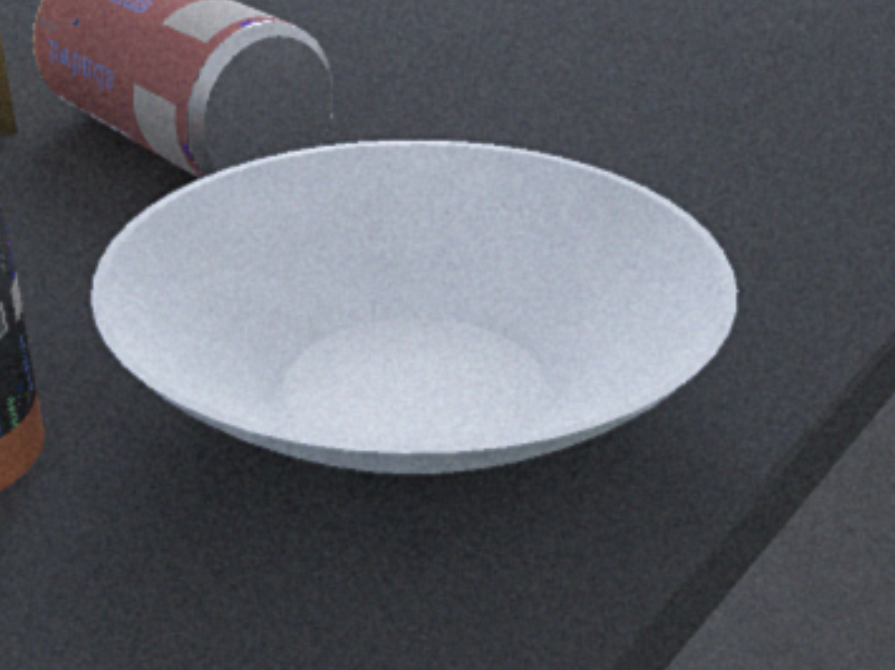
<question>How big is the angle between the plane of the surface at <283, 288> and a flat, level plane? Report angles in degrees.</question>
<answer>36</answer>
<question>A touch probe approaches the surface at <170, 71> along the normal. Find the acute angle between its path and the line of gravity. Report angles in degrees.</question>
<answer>58</answer>
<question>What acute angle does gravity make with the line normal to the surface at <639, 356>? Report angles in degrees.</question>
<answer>39</answer>
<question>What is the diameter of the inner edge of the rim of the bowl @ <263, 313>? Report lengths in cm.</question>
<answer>16.8</answer>
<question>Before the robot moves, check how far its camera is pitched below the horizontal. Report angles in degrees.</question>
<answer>31</answer>
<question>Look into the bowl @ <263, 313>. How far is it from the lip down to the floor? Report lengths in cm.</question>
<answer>3.9</answer>
